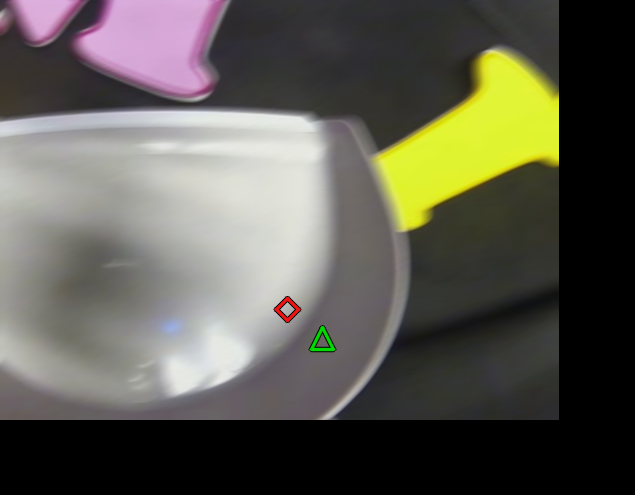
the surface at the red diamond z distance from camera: 155 millimeters
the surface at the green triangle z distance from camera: 141 millimeters
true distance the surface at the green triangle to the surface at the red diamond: 22 millimeters
